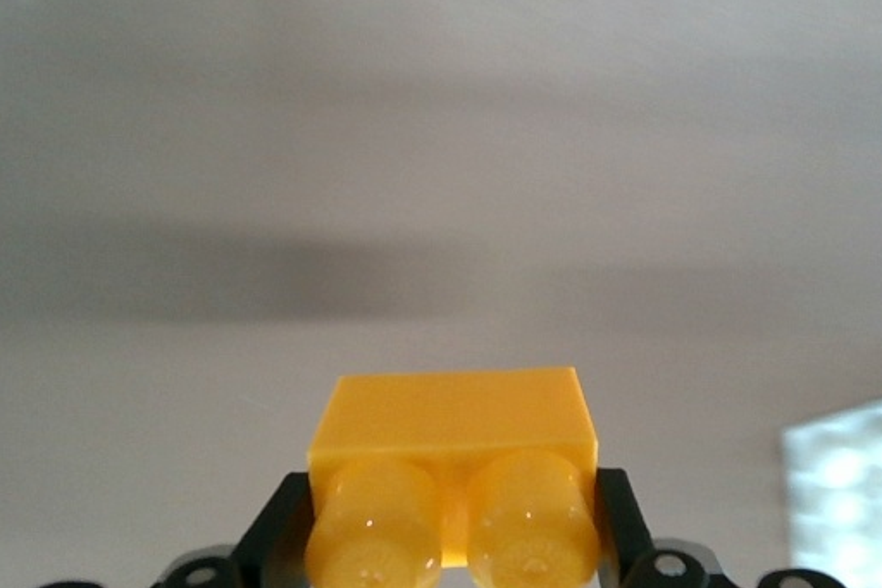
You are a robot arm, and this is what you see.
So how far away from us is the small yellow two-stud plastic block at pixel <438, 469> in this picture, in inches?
5.6
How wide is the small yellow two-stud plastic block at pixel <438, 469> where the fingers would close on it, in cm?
6.1
